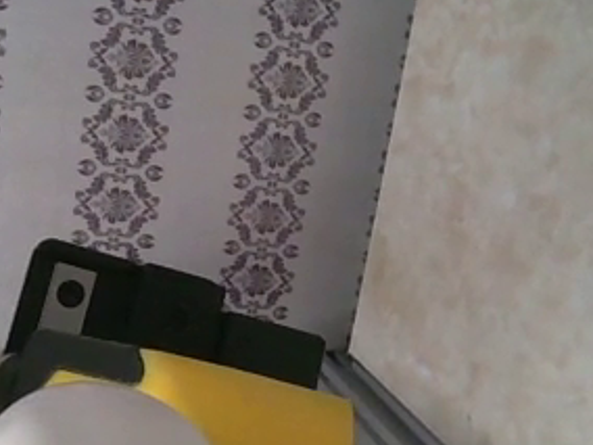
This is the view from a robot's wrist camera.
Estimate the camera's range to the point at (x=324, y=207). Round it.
75 centimeters.
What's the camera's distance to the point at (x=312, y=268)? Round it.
76 centimeters.
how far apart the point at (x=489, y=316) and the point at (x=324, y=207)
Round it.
25 centimeters.
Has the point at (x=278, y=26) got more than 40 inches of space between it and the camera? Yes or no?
No.
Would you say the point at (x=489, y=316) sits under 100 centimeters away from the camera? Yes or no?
Yes.
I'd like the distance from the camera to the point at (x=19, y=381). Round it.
15 centimeters.
